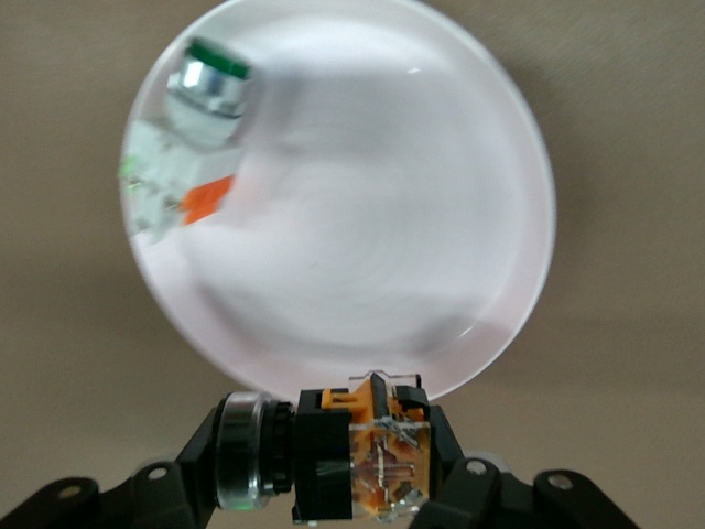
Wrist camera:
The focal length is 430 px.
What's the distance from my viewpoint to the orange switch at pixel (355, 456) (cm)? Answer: Around 12.3 cm
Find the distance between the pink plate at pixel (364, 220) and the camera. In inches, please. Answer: Around 7.5 in
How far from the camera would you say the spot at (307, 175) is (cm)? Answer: Around 18.8 cm
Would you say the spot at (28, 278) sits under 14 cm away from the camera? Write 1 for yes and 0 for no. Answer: 0
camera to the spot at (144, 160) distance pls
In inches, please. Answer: Around 6.4 in
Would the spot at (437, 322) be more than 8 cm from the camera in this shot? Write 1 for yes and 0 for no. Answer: 1
